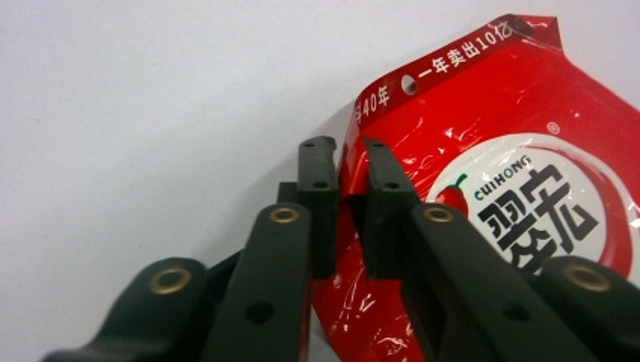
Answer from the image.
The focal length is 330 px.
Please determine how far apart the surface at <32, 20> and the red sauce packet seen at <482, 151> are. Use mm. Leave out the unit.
186
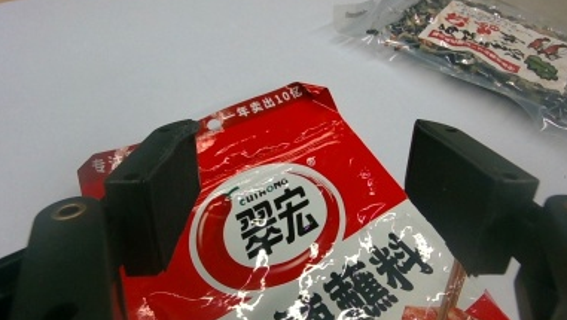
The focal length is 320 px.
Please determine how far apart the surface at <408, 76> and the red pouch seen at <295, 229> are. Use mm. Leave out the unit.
177
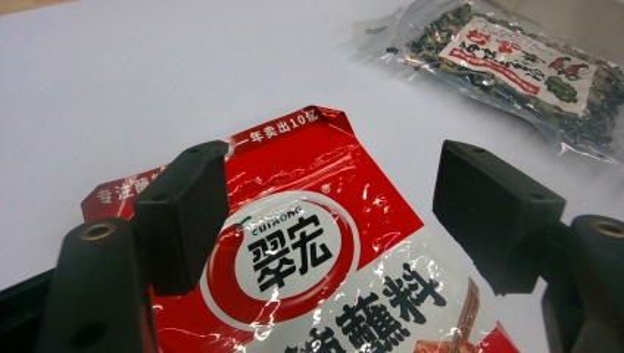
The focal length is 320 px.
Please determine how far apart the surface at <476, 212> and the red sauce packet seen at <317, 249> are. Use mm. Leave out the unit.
95
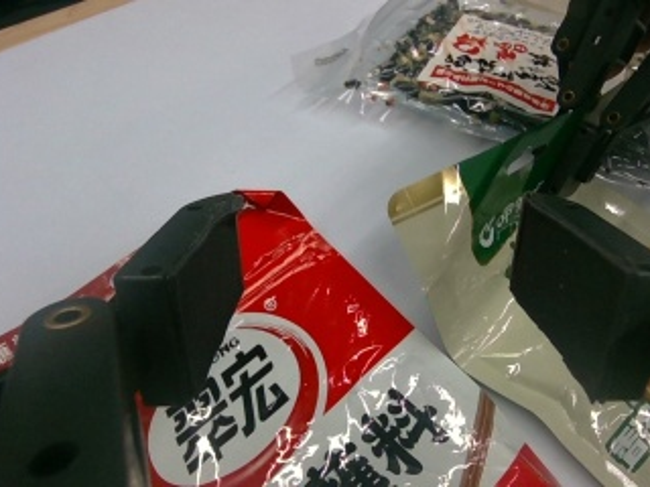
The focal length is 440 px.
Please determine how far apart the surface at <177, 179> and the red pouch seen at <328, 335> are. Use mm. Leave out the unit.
127
